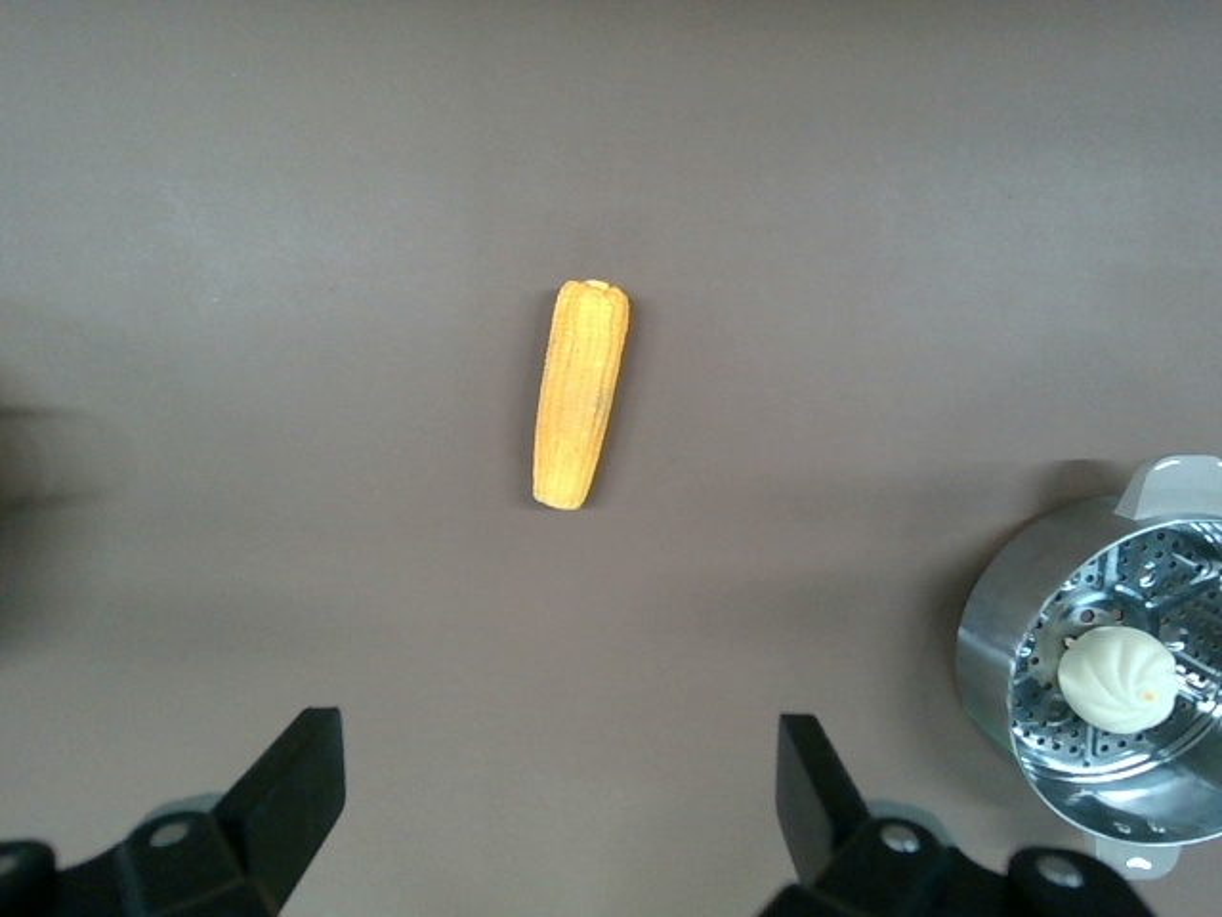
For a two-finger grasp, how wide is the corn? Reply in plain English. A gripper closing on the corn needs an opening of about 0.048 metres.
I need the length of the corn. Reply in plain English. In real life, the corn is about 0.155 metres long.
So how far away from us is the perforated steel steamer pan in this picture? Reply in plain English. The camera is separated from the perforated steel steamer pan by 0.558 metres.
